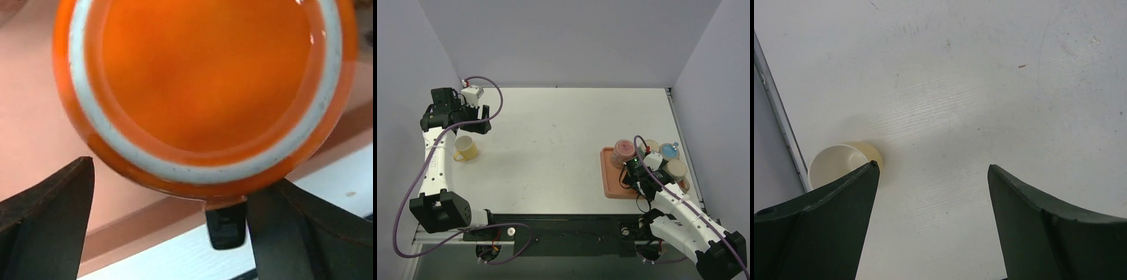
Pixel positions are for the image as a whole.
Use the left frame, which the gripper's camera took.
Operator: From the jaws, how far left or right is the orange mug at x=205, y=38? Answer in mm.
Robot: right: 12 mm
